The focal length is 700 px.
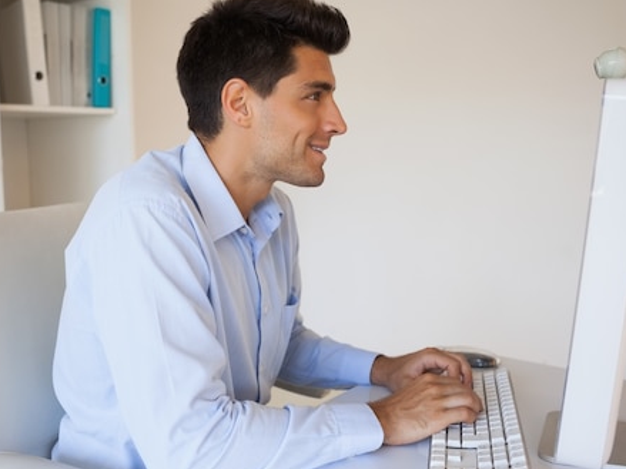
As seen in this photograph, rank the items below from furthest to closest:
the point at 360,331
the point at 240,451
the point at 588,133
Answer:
1. the point at 360,331
2. the point at 588,133
3. the point at 240,451

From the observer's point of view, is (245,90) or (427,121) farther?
(427,121)

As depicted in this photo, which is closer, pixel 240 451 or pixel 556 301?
pixel 240 451

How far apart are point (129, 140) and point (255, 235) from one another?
1161 mm

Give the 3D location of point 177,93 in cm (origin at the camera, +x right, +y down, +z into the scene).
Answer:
(-56, -58, 289)

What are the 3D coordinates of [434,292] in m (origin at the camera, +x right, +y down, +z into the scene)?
(0.48, 0.23, 2.78)

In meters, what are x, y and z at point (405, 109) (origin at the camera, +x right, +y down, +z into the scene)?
(0.37, -0.50, 2.79)

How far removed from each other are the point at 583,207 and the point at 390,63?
37.3 inches

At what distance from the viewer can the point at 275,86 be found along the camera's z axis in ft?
3.78

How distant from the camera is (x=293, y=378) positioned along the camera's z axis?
136cm

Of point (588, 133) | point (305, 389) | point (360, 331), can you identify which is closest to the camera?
point (305, 389)

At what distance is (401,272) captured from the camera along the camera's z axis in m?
2.86

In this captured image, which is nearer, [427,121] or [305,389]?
[305,389]

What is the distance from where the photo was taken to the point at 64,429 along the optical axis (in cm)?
109

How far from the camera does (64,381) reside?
1.07 metres

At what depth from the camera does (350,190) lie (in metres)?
2.97

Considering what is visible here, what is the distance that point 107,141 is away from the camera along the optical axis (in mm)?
2236

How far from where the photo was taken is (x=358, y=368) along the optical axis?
50.3 inches

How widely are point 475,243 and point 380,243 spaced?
0.42 meters

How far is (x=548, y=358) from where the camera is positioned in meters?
2.54

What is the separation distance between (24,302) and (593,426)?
2.79ft

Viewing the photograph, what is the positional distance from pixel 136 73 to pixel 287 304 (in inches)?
68.2

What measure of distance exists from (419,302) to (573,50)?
1093 mm
